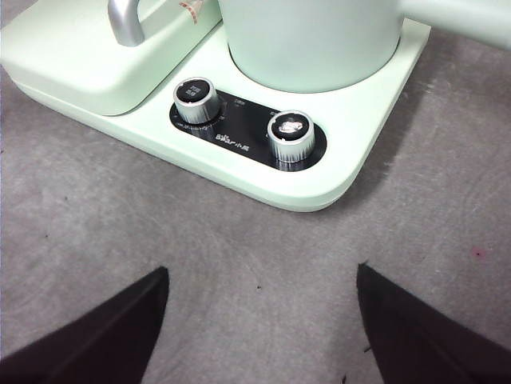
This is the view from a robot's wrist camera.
Q1. Can you tell me the distance from the gripper's fingers to the lid (millimeters)?
A1. 290 mm

Q2. Relative to where the hand is now, is the knob @ [196, 98] left or right?
A2. Left

Q3. In the approach direction, what's the distance between the fingertips and the knob @ [196, 98] (millimeters)?
A3. 183 mm

